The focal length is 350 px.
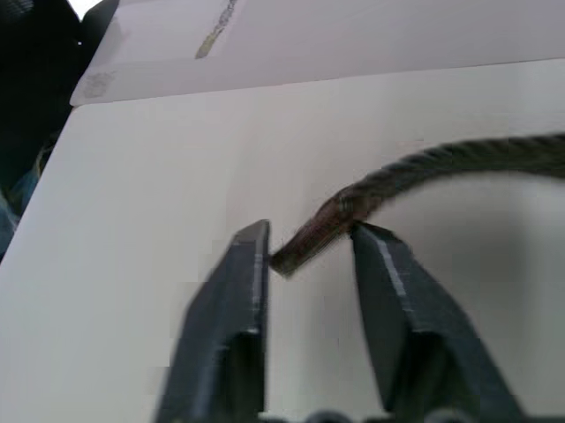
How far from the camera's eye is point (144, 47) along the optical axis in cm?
23.7

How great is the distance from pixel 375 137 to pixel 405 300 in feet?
0.316

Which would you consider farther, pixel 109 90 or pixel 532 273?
pixel 109 90

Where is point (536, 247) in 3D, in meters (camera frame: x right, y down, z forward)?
(0.078, 0.011, 0.105)

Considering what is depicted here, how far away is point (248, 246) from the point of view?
82 mm

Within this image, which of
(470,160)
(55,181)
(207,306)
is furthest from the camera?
(55,181)

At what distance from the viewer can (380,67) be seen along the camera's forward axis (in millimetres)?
163

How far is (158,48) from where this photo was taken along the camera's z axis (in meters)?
0.231

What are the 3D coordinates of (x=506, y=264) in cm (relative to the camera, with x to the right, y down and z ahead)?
(6.8, 1.7, 10.5)

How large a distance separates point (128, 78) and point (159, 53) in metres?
0.026

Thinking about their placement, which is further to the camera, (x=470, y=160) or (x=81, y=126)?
(x=81, y=126)

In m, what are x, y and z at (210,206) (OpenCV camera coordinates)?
(-0.033, -0.002, 0.159)

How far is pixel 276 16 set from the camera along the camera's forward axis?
20.5cm

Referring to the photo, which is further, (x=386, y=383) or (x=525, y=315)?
(x=525, y=315)

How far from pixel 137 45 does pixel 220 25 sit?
65 mm

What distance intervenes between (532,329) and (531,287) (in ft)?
0.040

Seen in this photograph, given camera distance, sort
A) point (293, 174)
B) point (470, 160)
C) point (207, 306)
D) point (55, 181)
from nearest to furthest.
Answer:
point (207, 306), point (470, 160), point (293, 174), point (55, 181)

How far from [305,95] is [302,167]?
4.2 cm

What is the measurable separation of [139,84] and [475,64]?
0.190m

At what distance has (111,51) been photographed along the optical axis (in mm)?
248

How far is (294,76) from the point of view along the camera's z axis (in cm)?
17.9

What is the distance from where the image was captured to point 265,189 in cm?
15.4

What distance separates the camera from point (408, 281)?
0.068m
